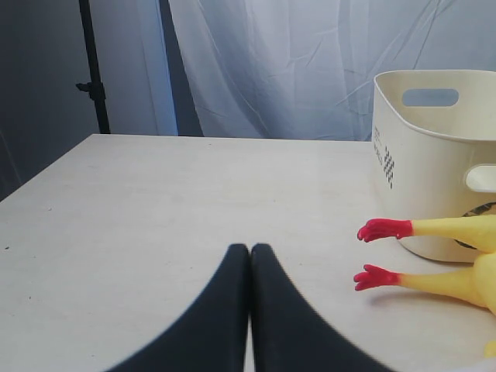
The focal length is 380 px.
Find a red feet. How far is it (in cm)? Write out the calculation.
Position in the image: (374, 277)
Edge pixels: (353, 279), (394, 272)
Size in pixels = sqrt((394 - 353)^2 + (279 - 272)^2) = 42 px
True size ≈ 3.8 cm
Distance = focal length * true size / size in pixels = 380 * 3.8 / 42 = 34.4 cm
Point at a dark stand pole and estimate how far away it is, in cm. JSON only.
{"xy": [95, 88], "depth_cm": 80.6}
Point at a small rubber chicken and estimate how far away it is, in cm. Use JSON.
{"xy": [470, 284], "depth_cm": 33.1}
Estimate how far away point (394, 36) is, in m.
0.712
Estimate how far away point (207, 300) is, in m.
0.083
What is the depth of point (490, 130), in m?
0.502
